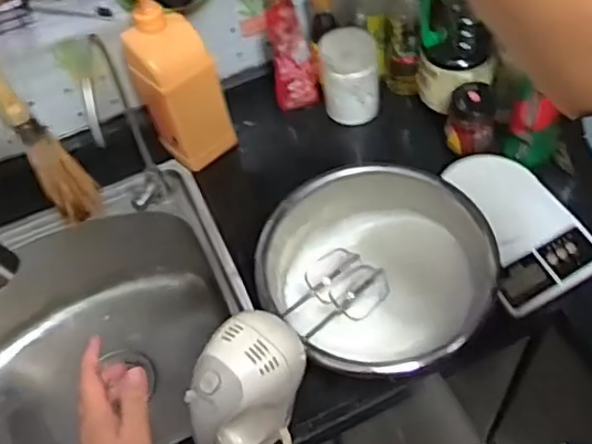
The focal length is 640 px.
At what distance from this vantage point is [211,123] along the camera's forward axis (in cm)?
91.4

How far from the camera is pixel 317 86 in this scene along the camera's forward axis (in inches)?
39.19

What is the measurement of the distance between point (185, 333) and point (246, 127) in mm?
352

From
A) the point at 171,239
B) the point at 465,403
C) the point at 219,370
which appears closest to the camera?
the point at 219,370

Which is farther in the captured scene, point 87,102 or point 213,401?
point 87,102

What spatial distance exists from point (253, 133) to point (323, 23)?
0.210 meters

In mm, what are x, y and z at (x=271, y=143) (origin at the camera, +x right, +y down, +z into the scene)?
(-40, -129, 1055)

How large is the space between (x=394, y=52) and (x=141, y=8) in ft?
1.228

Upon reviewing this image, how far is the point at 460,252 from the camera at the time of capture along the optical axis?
76.6cm

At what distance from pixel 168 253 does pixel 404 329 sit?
435 mm

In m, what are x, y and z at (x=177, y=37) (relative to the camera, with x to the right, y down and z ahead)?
(-0.147, -0.230, 0.809)

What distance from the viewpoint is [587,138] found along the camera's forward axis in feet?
0.970

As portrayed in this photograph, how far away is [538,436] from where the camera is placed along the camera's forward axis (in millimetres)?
1118

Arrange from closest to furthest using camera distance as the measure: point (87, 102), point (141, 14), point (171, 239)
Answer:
1. point (87, 102)
2. point (141, 14)
3. point (171, 239)

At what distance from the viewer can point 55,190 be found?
0.751m

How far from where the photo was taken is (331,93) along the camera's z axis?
0.974 metres

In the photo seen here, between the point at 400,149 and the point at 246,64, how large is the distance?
28.4 cm

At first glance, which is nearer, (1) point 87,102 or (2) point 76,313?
(1) point 87,102

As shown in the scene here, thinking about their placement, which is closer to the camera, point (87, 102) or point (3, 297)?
point (87, 102)

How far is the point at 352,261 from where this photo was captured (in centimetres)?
76.3

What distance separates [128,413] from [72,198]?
12.99 inches

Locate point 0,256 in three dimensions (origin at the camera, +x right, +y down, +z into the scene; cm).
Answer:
(-30.9, 3.6, 69.2)

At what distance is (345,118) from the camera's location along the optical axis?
989 millimetres
